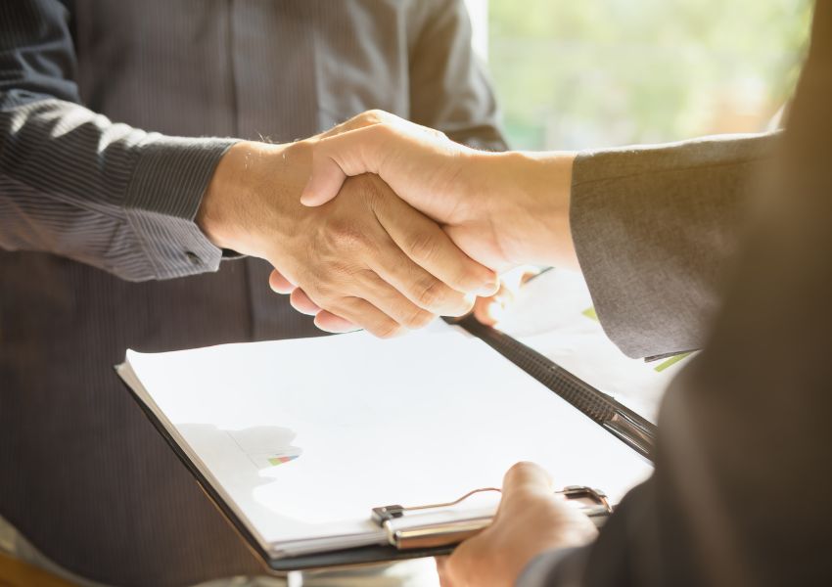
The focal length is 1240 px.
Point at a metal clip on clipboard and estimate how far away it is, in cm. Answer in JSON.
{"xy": [471, 522], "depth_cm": 59.1}
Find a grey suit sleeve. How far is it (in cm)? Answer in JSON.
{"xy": [662, 235], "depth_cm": 66.4}
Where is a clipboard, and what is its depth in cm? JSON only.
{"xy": [410, 523], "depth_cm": 58.6}
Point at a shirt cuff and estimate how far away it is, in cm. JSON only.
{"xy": [173, 203], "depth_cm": 85.0}
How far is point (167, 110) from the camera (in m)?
0.995
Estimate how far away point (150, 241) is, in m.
0.883
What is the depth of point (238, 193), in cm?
85.1
